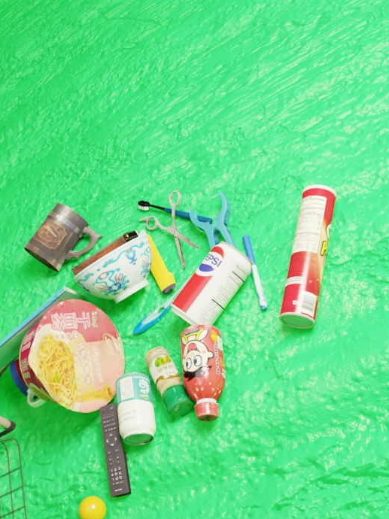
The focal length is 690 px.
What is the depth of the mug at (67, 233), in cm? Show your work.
Opposite edges: (81, 216), (44, 263)
True size across the view ~ 11.5 cm
Size in pixels = sqrt((81 - 44)**2 + (263 - 216)**2) = 60 px
Distance from the camera = focal length * true size / size in pixels = 690 * 11.5 / 60 = 132.2 cm
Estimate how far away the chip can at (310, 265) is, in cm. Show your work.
Opposite edges: (320, 185), (295, 327)
True size across the view ~ 21.3 cm
Size in pixels = sqrt((320 - 295)**2 + (327 - 185)**2) = 144 px
Distance from the camera = focal length * true size / size in pixels = 690 * 21.3 / 144 = 102.1 cm
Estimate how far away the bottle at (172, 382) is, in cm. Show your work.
Opposite edges: (152, 348), (185, 414)
True size across the view ~ 11.2 cm
Size in pixels = sqrt((185 - 152)**2 + (414 - 348)**2) = 74 px
Distance from the camera = focal length * true size / size in pixels = 690 * 11.2 / 74 = 104.4 cm
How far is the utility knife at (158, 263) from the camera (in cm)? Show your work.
Opposite edges: (147, 235), (175, 287)
True size across the view ~ 10.3 cm
Size in pixels = sqrt((175 - 147)**2 + (287 - 235)**2) = 59 px
Distance from the camera = focal length * true size / size in pixels = 690 * 10.3 / 59 = 120.5 cm
